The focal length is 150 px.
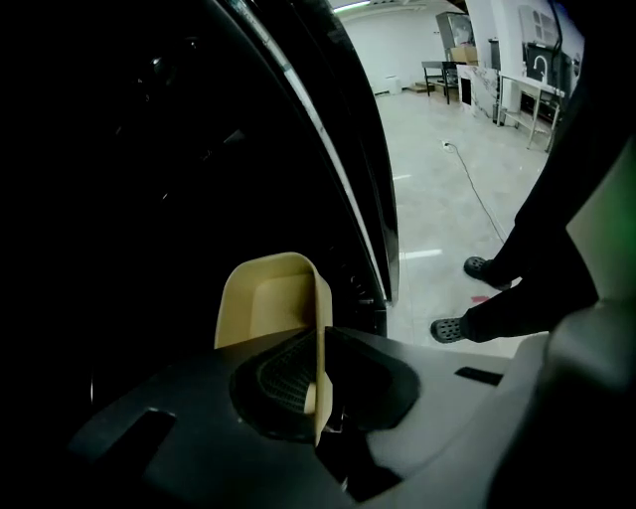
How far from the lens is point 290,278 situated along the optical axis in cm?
15.0

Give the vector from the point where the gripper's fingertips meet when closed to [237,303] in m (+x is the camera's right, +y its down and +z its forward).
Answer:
(-0.097, 0.001, 0.035)

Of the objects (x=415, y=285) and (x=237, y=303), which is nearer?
(x=237, y=303)

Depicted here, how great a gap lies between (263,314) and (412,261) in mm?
943

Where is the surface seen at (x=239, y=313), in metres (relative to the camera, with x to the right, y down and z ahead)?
(-0.087, 0.066, 0.146)

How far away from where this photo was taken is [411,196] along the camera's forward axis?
1099 mm

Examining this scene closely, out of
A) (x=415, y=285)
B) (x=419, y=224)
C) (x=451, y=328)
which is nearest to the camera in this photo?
(x=451, y=328)

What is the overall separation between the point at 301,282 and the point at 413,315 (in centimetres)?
81.7

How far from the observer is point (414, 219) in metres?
0.99

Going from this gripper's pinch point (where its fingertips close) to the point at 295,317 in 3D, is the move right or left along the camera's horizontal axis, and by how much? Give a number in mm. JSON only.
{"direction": "left", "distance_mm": 32}

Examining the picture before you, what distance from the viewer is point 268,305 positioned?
150 mm

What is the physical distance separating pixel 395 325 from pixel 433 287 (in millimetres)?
308

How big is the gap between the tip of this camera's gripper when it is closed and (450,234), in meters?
1.13

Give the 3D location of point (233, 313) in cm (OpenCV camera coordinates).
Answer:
(-9.3, 6.5, 14.2)

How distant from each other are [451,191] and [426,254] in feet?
2.25

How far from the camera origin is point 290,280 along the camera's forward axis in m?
0.15

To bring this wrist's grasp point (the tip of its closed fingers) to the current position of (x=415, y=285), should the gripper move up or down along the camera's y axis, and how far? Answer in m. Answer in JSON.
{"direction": "down", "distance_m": 0.134}

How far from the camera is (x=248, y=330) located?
0.15 metres

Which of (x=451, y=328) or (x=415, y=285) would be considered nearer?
(x=451, y=328)

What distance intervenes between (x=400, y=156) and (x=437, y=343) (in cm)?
181.4

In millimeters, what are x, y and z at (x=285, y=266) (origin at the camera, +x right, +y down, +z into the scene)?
(-33, 13, 145)

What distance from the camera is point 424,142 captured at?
1.39 m

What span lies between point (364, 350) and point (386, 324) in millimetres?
761

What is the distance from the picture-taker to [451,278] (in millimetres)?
690

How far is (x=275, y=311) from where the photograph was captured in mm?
147

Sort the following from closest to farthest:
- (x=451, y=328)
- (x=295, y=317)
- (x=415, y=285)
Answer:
(x=295, y=317), (x=451, y=328), (x=415, y=285)

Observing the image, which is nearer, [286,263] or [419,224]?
[286,263]
